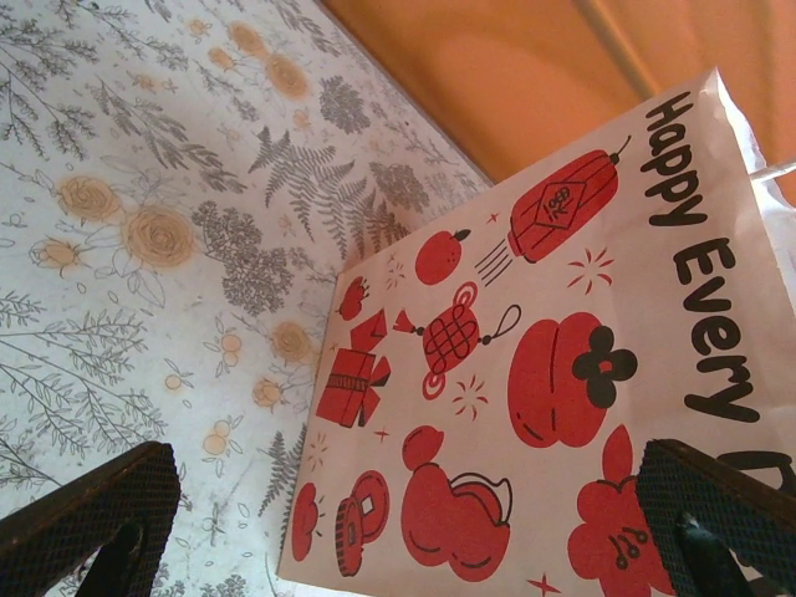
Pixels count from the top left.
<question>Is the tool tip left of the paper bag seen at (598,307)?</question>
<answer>Yep.</answer>
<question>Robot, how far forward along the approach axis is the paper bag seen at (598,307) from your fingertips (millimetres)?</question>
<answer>96 mm from the fingertips.</answer>
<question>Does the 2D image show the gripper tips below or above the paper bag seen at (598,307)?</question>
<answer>In the 2D image, the gripper tips are below the paper bag seen at (598,307).</answer>
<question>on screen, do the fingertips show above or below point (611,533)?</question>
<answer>The fingertips appear above point (611,533) in the picture.</answer>
